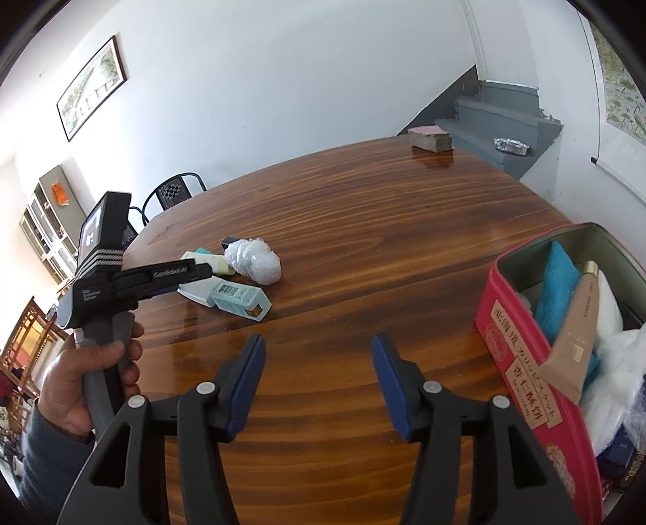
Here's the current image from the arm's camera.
<question>Depth to the brown block at (430,139), please.</question>
<answer>460 millimeters</answer>
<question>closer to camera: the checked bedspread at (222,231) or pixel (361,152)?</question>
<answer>can't see any checked bedspread</answer>
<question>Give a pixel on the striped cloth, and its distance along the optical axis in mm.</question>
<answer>not in this picture</answer>
<question>Based on this photo, what's the distance between pixel (410,140) and pixel (251,276)?</question>
<answer>593 millimeters</answer>
<question>Between pixel (289,227) and pixel (370,183), how far is it?</question>
<answer>169 millimeters</answer>
<question>Can you tell how far the pale teal carton at (240,299) is from the camera?</question>
<answer>233 millimeters</answer>
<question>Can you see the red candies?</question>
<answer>no</answer>
